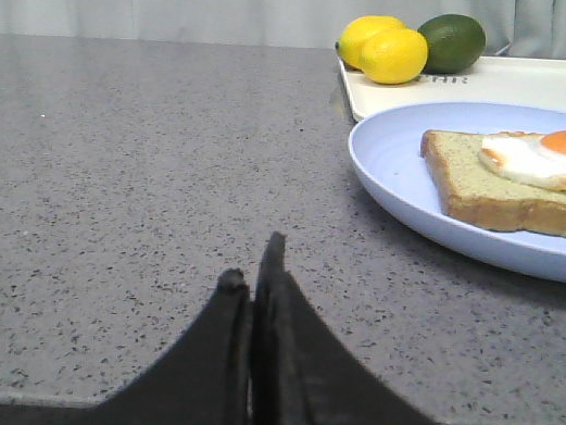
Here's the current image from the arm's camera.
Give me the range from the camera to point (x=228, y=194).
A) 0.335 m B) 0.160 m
A) 0.335 m

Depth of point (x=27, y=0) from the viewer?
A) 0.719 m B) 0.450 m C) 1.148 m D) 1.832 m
A) 0.719 m

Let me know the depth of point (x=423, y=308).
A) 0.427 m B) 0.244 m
B) 0.244 m

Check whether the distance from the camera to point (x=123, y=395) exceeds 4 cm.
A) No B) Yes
B) Yes

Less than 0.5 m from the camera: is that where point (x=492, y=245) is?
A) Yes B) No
A) Yes

